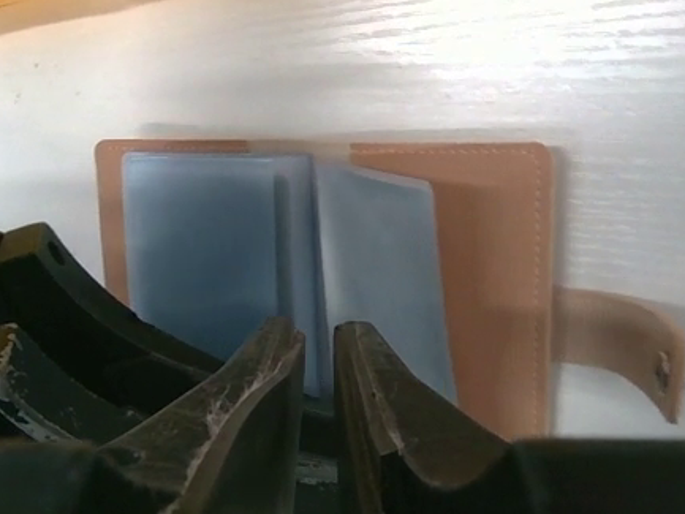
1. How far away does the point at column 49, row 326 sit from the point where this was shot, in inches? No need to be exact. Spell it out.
seven inches
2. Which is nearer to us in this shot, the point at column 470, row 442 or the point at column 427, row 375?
the point at column 470, row 442
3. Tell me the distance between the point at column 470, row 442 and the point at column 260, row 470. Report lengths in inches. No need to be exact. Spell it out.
one inch
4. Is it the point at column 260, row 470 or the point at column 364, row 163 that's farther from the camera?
the point at column 364, row 163
